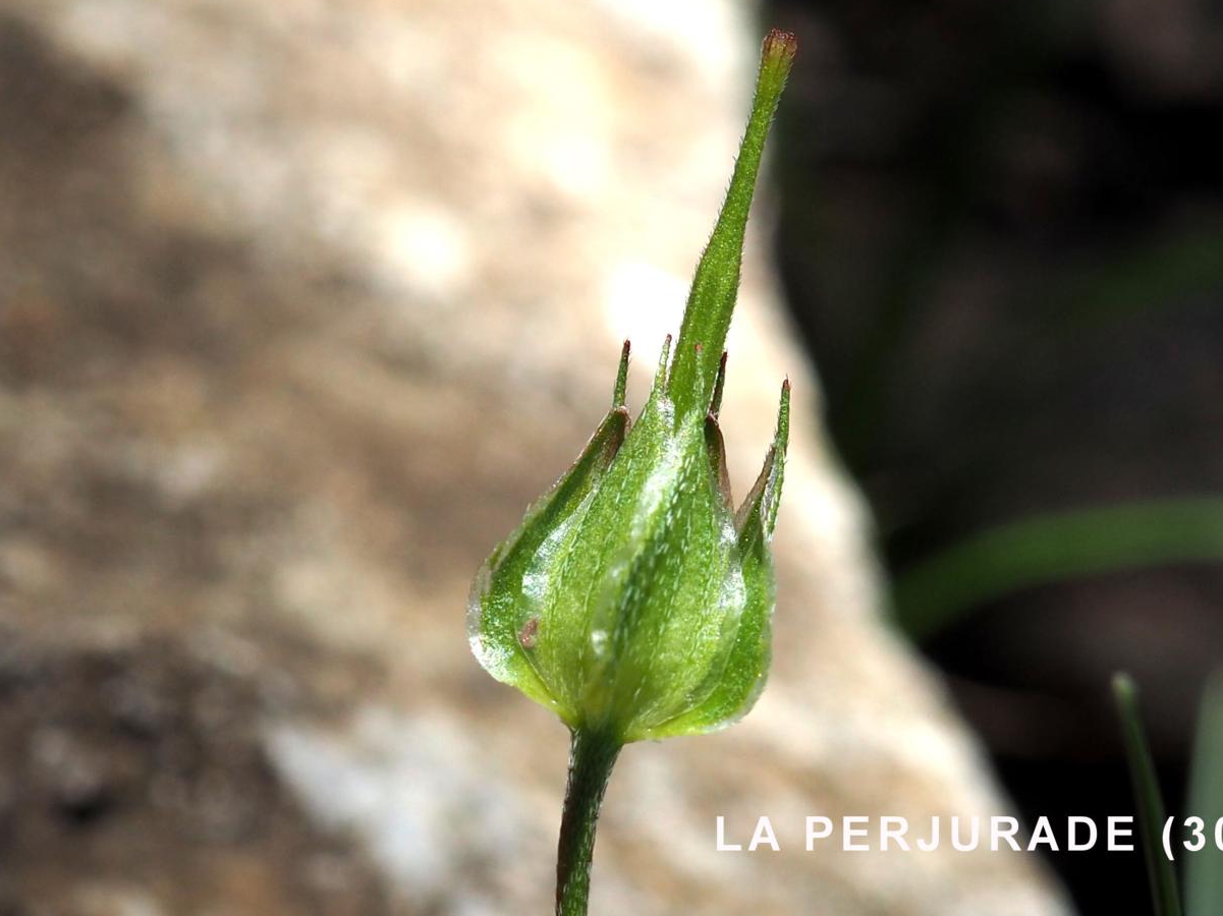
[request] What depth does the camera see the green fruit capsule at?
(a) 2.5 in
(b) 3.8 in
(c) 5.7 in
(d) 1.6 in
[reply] a
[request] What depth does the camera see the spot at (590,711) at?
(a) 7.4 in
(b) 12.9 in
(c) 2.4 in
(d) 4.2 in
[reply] c
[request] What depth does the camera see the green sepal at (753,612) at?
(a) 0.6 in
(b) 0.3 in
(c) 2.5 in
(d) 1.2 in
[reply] c
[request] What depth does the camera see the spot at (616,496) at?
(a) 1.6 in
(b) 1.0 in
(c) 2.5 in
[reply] c
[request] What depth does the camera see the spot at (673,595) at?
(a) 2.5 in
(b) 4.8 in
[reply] a
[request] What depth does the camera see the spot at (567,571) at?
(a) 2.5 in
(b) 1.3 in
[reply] a
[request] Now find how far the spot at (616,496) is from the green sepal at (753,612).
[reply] 0.2 in
